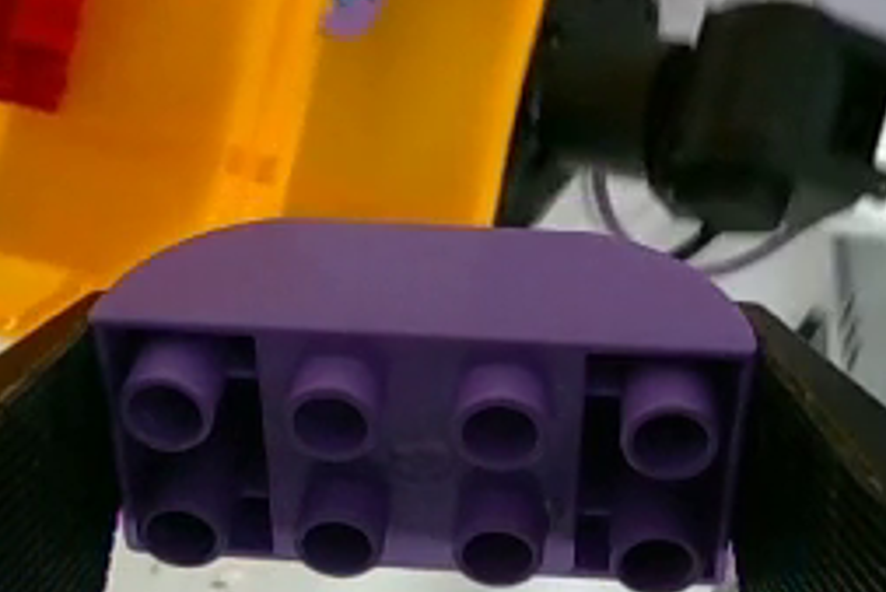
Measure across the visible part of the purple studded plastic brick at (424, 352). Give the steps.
Physical size ≈ 3.3 cm
Opposite edges: (414, 568), (431, 229)
Size in the image = √((431 − 414)² + (568 − 229)²) = 339 px
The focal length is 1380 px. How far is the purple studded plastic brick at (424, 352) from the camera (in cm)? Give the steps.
Distance from the camera = focal length × physical size ÷ size in the image = 1380 × 3.3 ÷ 339 = 13.4 cm
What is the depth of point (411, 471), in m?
0.130
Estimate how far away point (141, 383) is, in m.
0.124
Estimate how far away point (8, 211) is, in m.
0.355
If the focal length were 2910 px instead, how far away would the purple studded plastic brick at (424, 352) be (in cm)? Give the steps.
Distance from the camera = focal length × physical size ÷ size in the image = 2910 × 3.3 ÷ 339 = 28.3 cm
